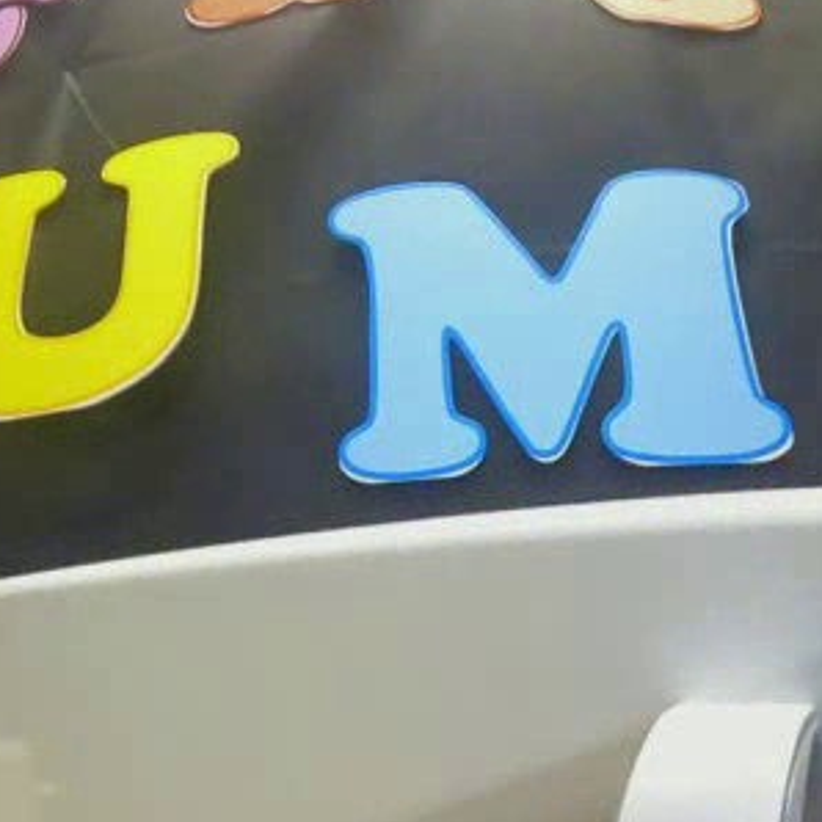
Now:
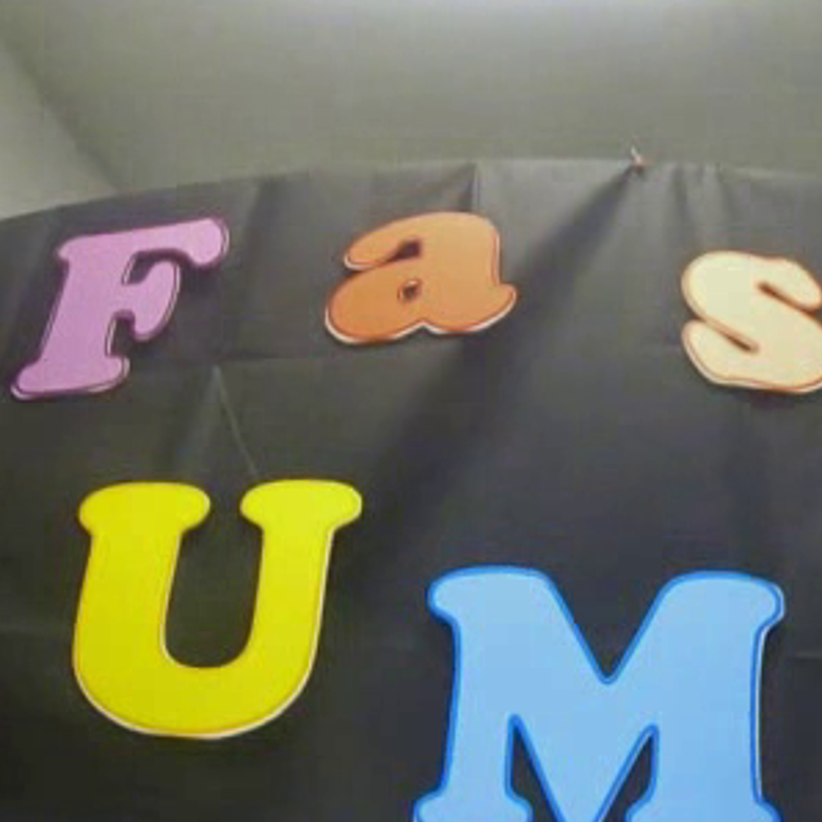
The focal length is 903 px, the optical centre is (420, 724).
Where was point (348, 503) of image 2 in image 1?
[224, 147]
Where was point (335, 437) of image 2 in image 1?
[204, 106]
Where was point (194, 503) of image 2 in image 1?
[47, 184]
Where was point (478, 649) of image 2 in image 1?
[394, 266]
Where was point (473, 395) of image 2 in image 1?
[357, 52]
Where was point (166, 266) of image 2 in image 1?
[11, 10]
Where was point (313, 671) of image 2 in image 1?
[196, 311]
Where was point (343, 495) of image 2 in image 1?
[217, 141]
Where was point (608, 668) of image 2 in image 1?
[552, 268]
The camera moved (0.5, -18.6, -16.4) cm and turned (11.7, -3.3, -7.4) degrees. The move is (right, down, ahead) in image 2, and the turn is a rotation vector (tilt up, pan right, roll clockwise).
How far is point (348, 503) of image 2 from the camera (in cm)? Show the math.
Match in image 1: (224, 147)
Lens distortion: too large to triangulate
Depth by eye ≈ 89.9 cm
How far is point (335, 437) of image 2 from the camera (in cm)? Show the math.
Match in image 1: (204, 106)
Lens distortion: too large to triangulate
Depth by eye ≈ 92.1 cm
